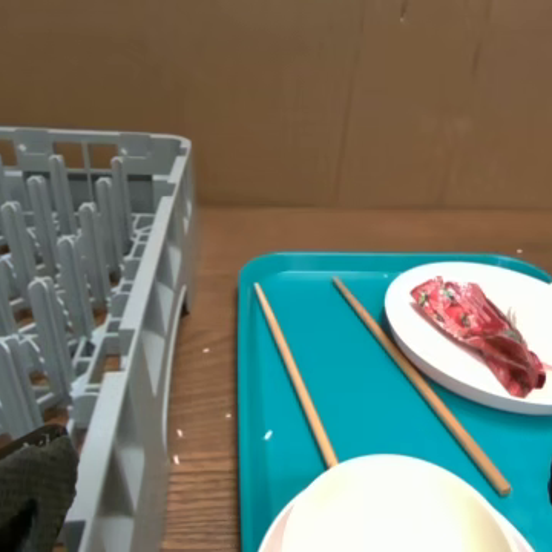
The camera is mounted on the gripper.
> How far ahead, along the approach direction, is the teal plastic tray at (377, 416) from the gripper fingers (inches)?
7.2 inches
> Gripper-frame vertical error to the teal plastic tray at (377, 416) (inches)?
6.0 inches down
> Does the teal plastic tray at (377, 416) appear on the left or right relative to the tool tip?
right
